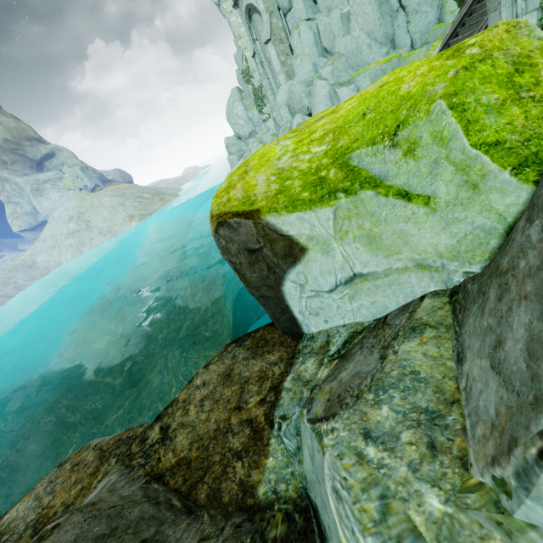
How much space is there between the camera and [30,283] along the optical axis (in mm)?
32125

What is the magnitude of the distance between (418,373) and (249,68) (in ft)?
123

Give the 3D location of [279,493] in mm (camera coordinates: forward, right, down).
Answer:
(1563, 46, 1278)

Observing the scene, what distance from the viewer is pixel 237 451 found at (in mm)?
1929

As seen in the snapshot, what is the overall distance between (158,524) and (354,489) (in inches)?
55.0

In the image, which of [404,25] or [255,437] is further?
[404,25]

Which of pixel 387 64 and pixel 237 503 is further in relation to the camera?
pixel 387 64

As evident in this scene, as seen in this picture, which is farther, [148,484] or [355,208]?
[148,484]

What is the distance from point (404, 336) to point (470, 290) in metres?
0.42

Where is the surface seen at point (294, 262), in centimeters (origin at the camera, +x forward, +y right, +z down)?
(221, 19, -7)

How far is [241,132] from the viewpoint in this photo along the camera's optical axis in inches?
1549

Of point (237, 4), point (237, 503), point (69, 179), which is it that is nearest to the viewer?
point (237, 503)

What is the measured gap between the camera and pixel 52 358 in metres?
21.9

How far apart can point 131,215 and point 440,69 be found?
41738 millimetres

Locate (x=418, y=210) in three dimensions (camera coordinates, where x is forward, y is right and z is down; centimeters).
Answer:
(171, 93, -38)

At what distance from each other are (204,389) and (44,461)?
21.0 m

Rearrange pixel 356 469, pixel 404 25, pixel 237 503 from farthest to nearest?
pixel 404 25 → pixel 237 503 → pixel 356 469

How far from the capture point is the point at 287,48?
25.2m

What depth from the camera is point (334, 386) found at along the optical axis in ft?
5.56

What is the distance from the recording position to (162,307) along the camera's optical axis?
24.1 meters

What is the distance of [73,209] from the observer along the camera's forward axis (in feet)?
127

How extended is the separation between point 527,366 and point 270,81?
36.3m

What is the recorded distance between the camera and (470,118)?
1.55 metres
